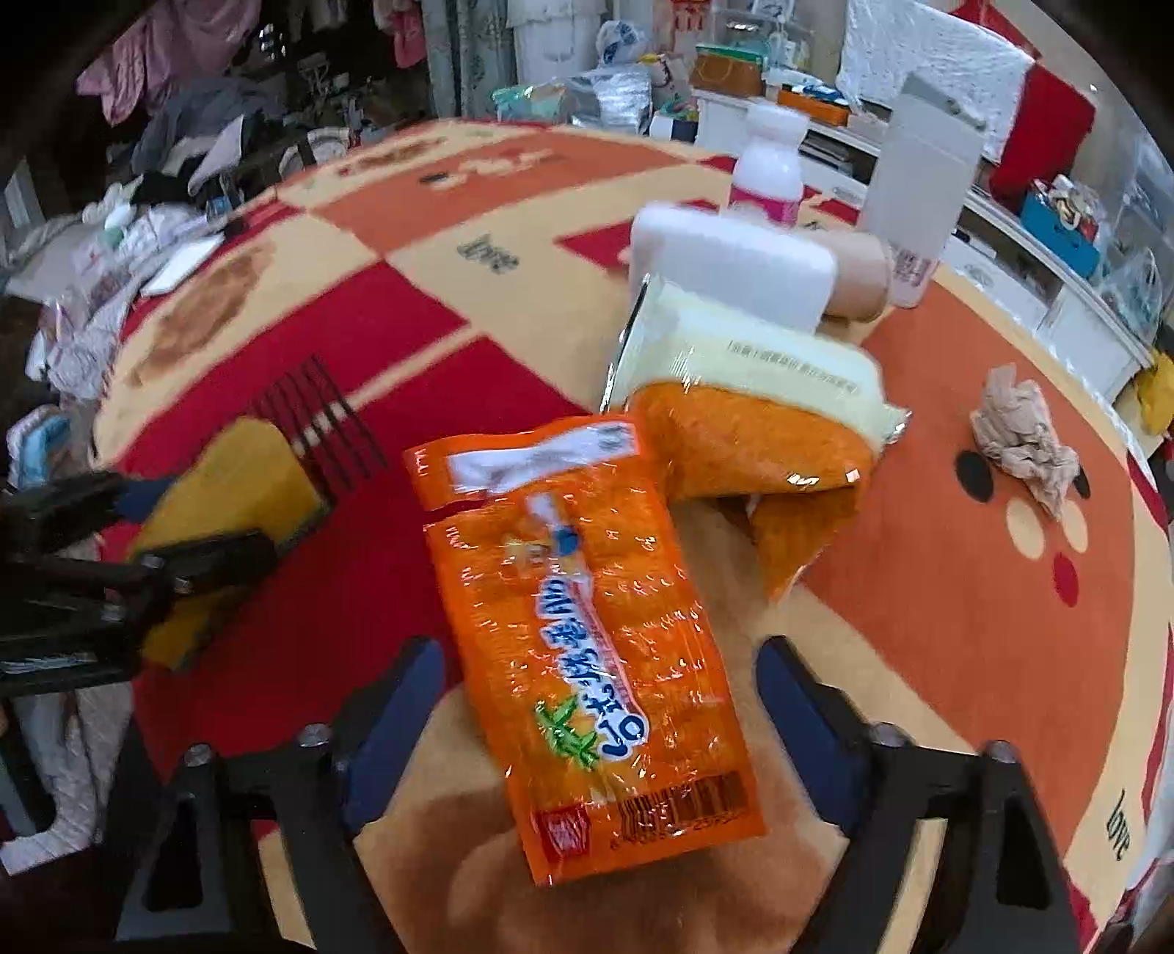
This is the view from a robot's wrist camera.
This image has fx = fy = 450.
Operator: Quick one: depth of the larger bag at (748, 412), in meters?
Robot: I'd estimate 0.120 m.
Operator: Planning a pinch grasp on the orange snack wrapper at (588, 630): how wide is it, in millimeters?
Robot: About 65 mm, judging by the image.
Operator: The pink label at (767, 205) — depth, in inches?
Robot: Somewhere near 8.9 in.
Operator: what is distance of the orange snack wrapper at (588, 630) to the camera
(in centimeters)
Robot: It's roughly 11.2 cm from the lens.
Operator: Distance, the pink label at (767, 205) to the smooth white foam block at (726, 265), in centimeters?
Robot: Straight line: 13.6 cm.
